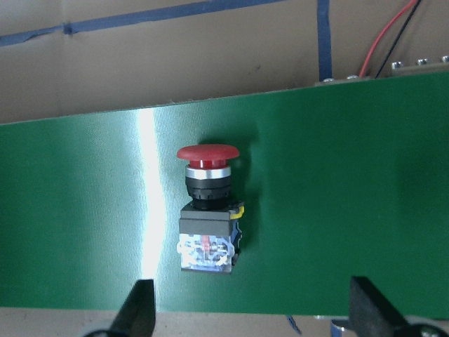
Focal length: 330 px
Estimate how much forward motion is left before the fingertips draw even with the red cap at [205, 156]. (Unit: inches)
approximately 1.8 inches
Do I correct left or right to get aligned with the red cap at [205, 156]?
left
